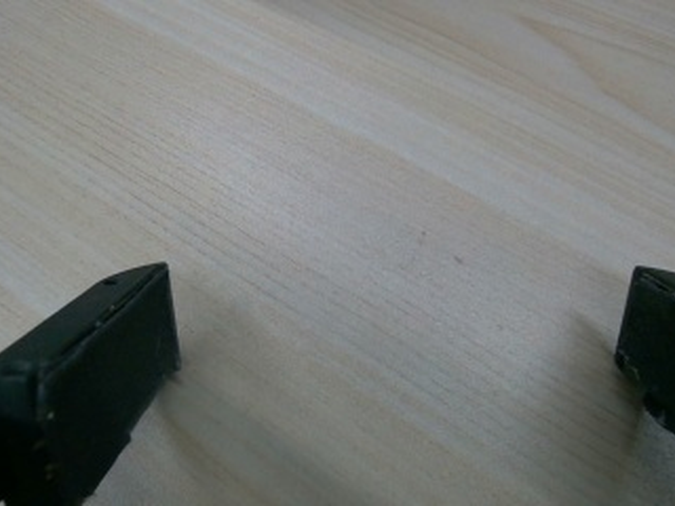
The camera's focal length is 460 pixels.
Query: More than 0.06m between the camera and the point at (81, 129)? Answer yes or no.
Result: Yes.
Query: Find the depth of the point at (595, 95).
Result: About 0.129m.
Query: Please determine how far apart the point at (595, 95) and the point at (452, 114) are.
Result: About 0.043m.
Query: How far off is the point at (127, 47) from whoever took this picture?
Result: About 0.143m.
